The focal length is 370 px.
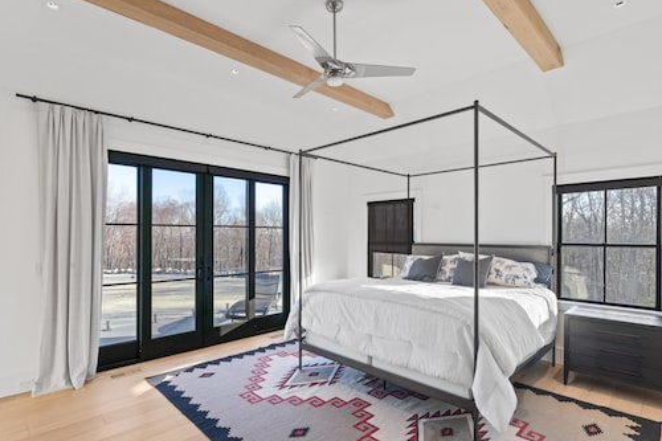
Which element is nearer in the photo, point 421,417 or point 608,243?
point 421,417

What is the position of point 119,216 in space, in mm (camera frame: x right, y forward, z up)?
(-2163, 3698, 36)

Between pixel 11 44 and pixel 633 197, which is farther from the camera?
pixel 633 197

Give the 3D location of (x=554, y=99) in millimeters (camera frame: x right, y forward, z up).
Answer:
(2204, 3869, 1188)

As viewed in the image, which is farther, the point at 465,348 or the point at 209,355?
the point at 209,355

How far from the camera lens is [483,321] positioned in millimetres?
2527

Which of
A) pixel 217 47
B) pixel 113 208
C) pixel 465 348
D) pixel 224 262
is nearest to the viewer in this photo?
pixel 465 348

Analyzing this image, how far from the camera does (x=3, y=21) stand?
2606mm

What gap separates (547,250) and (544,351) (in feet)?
3.65

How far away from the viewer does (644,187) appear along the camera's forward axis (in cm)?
364

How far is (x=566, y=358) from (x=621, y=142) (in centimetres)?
211

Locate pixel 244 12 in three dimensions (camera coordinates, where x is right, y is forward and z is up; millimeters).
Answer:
(-638, 2741, 1503)

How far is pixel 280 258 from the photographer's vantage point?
206 inches

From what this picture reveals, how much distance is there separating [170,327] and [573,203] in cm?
458

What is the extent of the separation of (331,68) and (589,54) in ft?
7.64

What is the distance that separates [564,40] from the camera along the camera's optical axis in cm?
326

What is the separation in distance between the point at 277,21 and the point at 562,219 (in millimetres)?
3510

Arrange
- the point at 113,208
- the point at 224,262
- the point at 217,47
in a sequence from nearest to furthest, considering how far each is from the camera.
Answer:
the point at 217,47
the point at 113,208
the point at 224,262

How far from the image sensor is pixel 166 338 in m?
3.96

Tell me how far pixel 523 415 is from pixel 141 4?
397cm

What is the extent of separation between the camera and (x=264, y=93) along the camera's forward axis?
4088 millimetres

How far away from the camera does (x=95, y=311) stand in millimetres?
3343

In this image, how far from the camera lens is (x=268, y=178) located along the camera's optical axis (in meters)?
5.02
